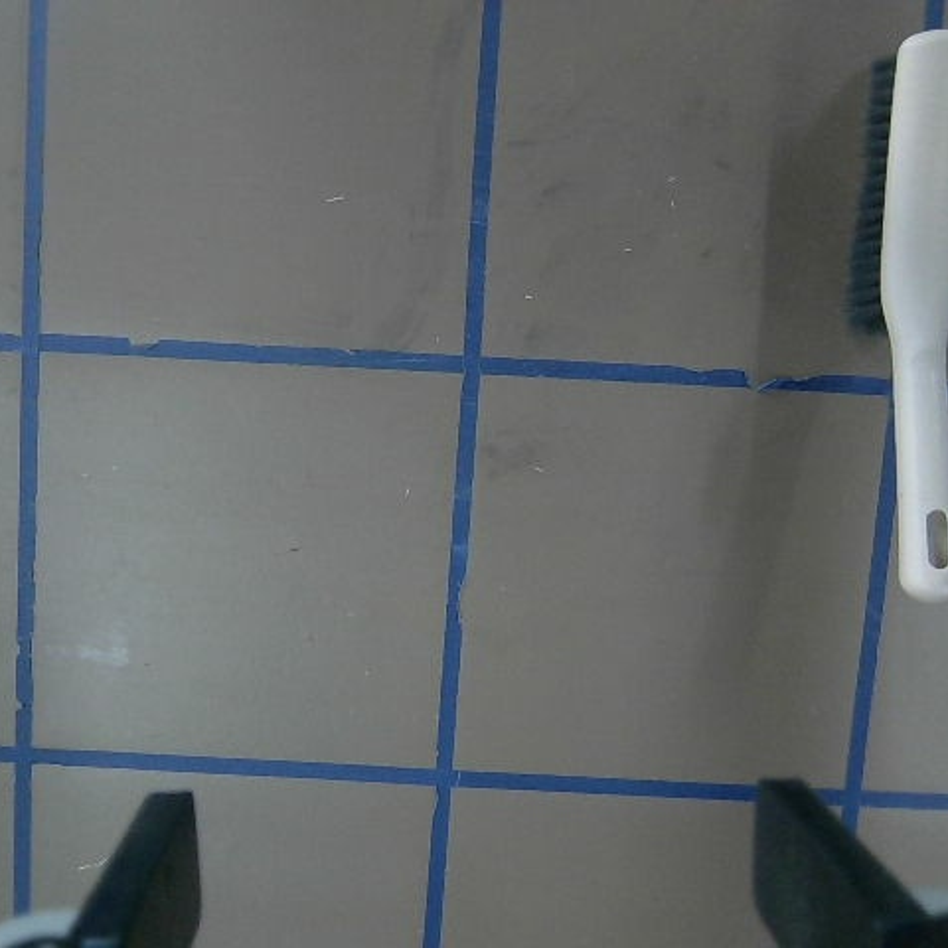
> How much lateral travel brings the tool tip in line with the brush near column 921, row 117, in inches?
9.2 in to the right
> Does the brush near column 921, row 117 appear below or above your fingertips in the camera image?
above
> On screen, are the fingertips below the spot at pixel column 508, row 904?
no
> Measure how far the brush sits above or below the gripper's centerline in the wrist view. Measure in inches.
7.9 in up
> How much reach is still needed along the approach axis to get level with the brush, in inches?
11.9 in
